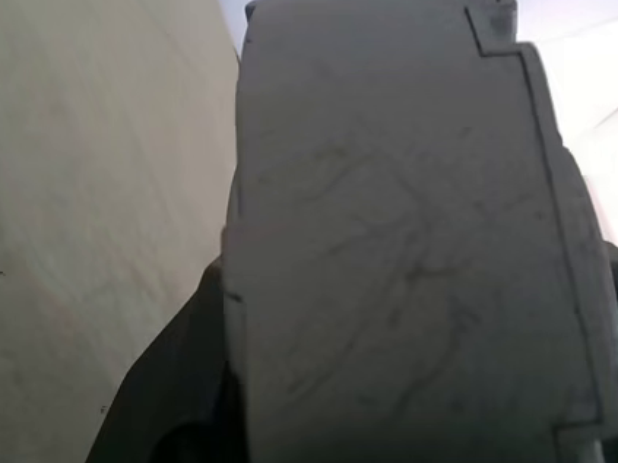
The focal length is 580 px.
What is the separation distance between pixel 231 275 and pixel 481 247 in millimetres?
27

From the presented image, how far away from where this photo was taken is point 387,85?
6.8 centimetres

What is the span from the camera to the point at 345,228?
62 millimetres

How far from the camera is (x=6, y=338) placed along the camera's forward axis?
11.6 centimetres

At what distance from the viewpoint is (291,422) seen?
0.060 metres

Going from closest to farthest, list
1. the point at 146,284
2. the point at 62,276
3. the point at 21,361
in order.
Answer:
the point at 21,361 < the point at 62,276 < the point at 146,284

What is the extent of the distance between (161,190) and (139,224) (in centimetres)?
3.8

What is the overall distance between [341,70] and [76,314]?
0.102m

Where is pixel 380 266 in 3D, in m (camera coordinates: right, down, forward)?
(0.008, 0.004, 0.061)

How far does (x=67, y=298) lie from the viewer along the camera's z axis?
0.142m

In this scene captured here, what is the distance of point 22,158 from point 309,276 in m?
0.107

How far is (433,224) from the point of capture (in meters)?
0.061

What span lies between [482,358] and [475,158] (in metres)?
0.022

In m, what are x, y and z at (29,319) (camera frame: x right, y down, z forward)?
(-0.058, 0.018, 0.125)

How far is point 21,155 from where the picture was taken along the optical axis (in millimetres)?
141

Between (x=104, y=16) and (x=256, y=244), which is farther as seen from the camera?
(x=104, y=16)

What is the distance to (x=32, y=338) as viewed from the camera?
124mm

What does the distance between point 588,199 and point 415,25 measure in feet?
0.101

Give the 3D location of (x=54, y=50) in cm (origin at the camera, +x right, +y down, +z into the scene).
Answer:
(-7.7, -5.5, 17.7)

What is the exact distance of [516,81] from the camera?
2.58 inches

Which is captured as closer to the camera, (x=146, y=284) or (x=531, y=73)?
(x=531, y=73)

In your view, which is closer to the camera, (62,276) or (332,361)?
(332,361)

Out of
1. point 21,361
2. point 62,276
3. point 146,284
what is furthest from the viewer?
point 146,284
